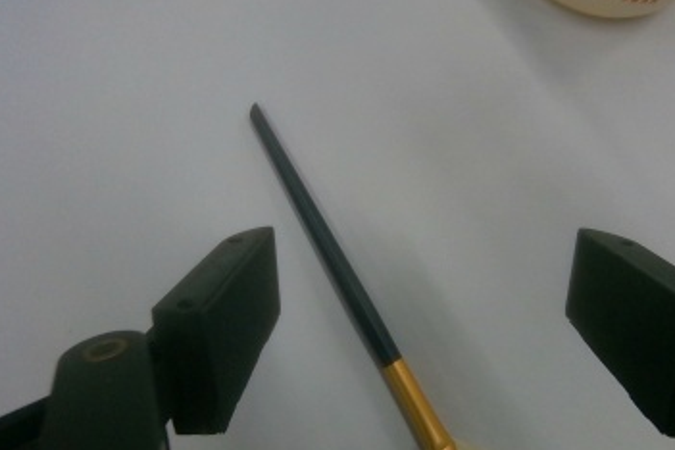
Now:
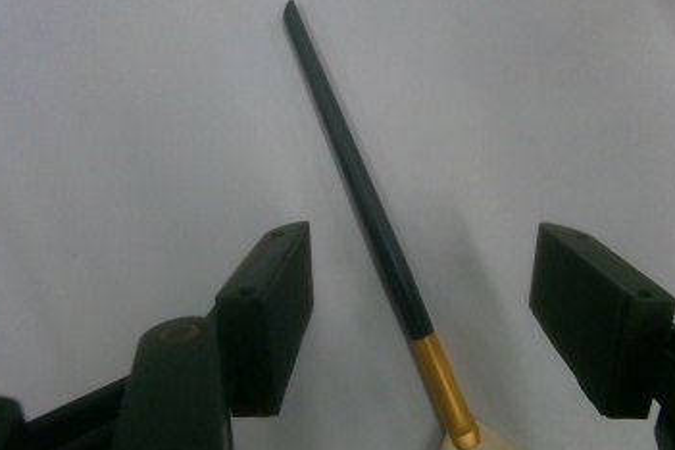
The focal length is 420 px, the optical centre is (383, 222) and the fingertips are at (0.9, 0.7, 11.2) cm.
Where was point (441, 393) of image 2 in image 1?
[416, 414]
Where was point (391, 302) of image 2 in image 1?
[356, 329]
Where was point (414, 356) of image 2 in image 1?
[386, 382]
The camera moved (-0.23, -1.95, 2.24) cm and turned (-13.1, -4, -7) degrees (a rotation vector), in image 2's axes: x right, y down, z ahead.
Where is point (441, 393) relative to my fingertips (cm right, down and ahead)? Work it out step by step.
Same point in image 1: (416, 414)
Lens distortion: small
Corrected for the turn = (416, 414) rotated by (13.1, 4, 7) degrees = (426, 312)
Disparity in y = 312 - 393 = -81 px
Pixels from centre = 312 - 222 = 90 px
Depth = (focal length * move down - pixels from centre * move ahead) / disparity = (420 * (-1.95) - 90 * 2.24) / (-81) = (-819 - 201.6) / (-81) = -1020.6 / (-81) = 12.6 cm
Right of the camera = (x - centre x) * depth / focal length = (441 - 383) * 12.6 / 420 = 1.7 cm
Down from the camera = (y - centre y) * depth / focal length = (393 - 222) * 12.6 / 420 = 5.1 cm
Offset = (right, down, depth) - fingertips = (1.7, 5.1, 12.6) - (0.9, 0.7, 11.2) = (0.8, 4.4, 1.4) cm
Between the fingers? no
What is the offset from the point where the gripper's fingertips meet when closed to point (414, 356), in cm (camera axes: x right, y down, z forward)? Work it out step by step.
Same point in image 1: (386, 382)
Lens distortion: small
Corrected for the turn = (386, 382) rotated by (13.1, 4, 7) degrees = (402, 280)
Disparity in y = 280 - 356 = -76 px
Pixels from centre = 280 - 222 = 58 px
Depth = (focal length * move down - pixels from centre * move ahead) / disparity = (420 * (-1.95) - 58 * 2.24) / (-76) = (-819 - 129.92) / (-76) = -948.92 / (-76) = 12.5 cm
Right of the camera = (x - centre x) * depth / focal length = (414 - 383) * 12.5 / 420 = 0.9 cm
Down from the camera = (y - centre y) * depth / focal length = (356 - 222) * 12.5 / 420 = 4.0 cm
Offset = (right, down, depth) - fingertips = (0.9, 4.0, 12.5) - (0.9, 0.7, 11.2) = (0.0, 3.3, 1.3) cm
Between the fingers? no
